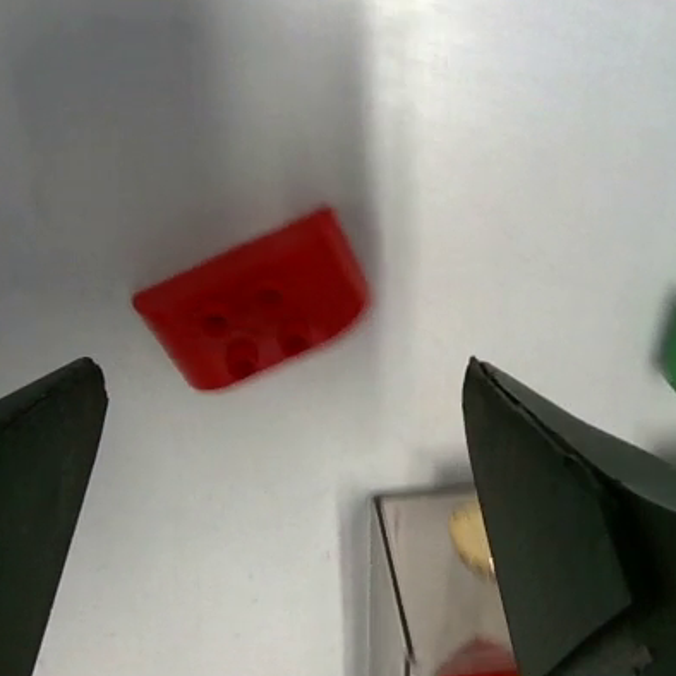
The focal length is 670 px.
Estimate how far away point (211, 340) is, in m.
0.183
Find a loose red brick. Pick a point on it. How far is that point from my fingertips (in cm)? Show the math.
Where the fingertips would meet: at (282, 375), depth ≈ 14.9 cm
Loose red brick: at (254, 299), depth ≈ 18.0 cm
Ahead = object depth - fingertip depth = 18.0 - 14.9 = 3.1 cm
Right of the fingertips ≈ -0.9 cm
Down from the fingertips ≈ -1.7 cm
Straight-line distance = √(ahead² + right² + down²) = √(3.1² + (-0.9)² + (-1.7)²) = 3.6 cm
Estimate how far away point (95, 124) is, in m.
0.170
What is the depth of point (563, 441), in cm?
9.7
